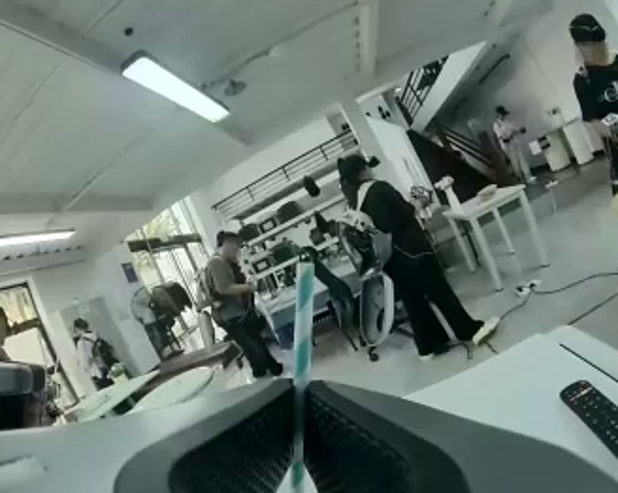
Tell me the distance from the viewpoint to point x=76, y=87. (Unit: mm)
Roughly 1588 millimetres
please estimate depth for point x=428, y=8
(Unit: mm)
Roughly 2509 millimetres
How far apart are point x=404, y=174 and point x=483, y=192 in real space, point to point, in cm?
Roughly 265.6 centimetres
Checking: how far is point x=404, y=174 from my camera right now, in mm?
Roughly 4843 millimetres
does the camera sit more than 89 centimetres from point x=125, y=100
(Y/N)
Y
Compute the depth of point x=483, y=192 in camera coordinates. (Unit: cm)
Roughly 231.4 centimetres
